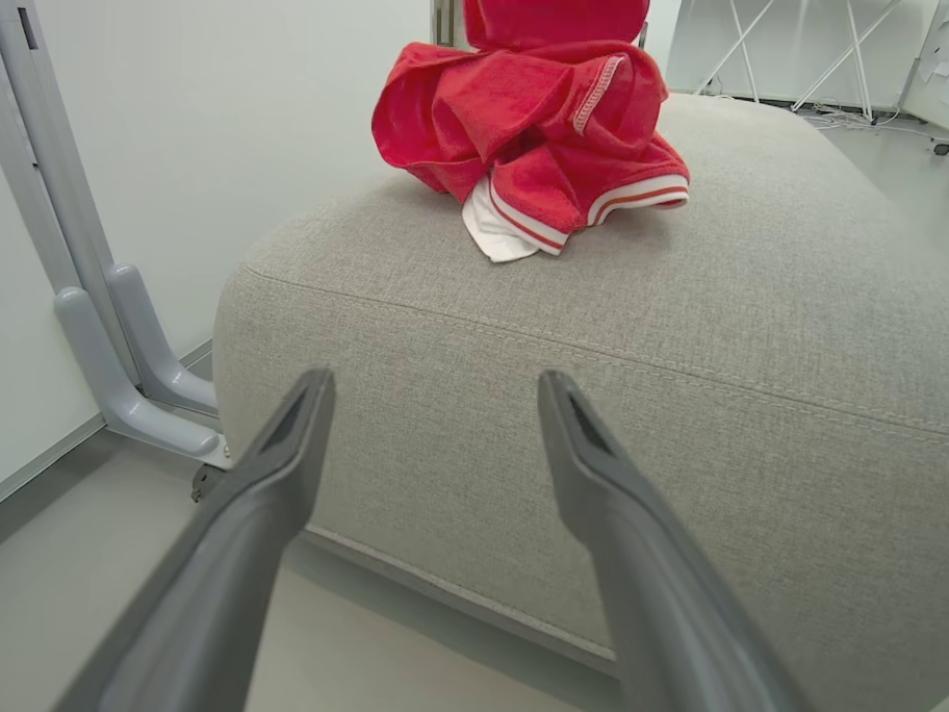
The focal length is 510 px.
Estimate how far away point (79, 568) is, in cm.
51.7
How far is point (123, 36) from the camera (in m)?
0.53
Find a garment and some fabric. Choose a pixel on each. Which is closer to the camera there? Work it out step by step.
Garment: pixel (515, 121), depth ~ 30.8 cm
Fabric: pixel (829, 417), depth ~ 24.2 cm
Compare the depths: 24.2 < 30.8
Answer: fabric
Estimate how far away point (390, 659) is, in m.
0.45
